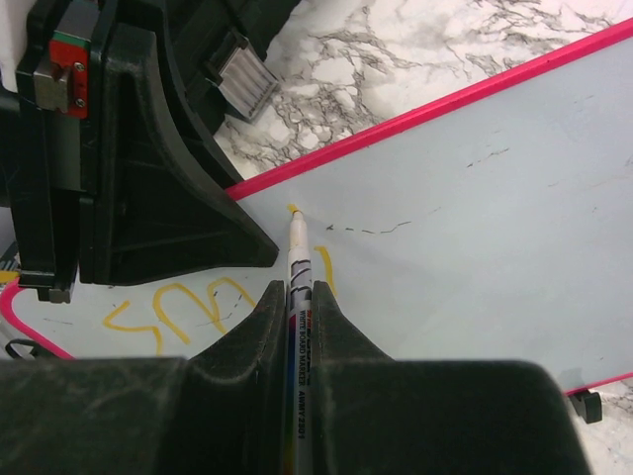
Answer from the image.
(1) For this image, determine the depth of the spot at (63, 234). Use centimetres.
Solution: Approximately 13.3 cm.
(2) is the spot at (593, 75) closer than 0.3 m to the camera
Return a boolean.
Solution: true
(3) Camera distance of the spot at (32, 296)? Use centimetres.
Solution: About 20.0 cm from the camera.
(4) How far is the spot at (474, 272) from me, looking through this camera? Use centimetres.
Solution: It's roughly 22.5 cm from the lens.
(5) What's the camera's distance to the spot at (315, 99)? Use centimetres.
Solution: It's roughly 48.7 cm from the lens.
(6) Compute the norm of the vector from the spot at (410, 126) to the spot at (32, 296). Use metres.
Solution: Straight line: 0.207 m.
